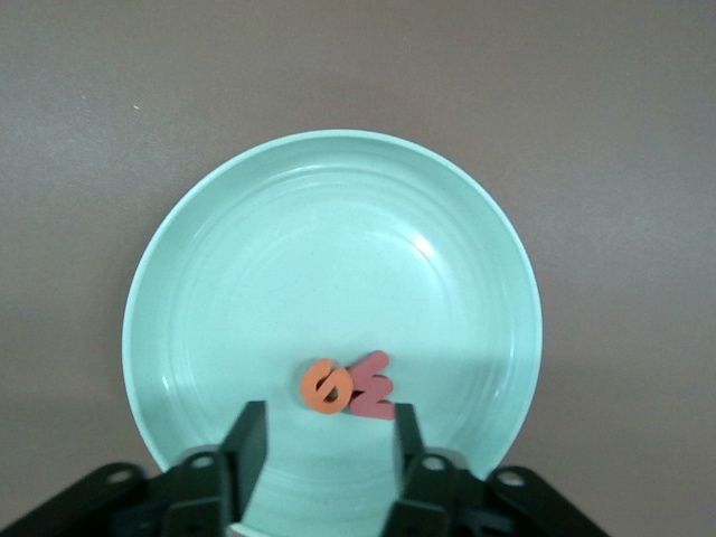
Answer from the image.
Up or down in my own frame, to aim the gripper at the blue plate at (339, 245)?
Shift up.
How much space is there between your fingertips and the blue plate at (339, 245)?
Close to 9.3 cm.
